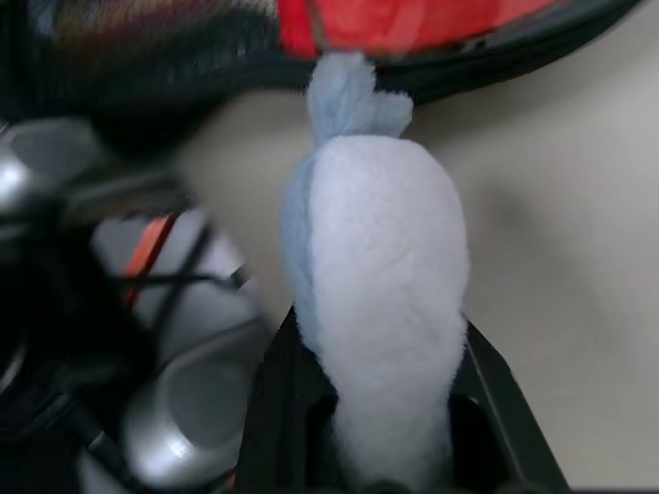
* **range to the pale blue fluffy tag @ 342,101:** 0.078 m
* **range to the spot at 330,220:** 0.061 m
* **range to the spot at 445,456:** 0.061 m
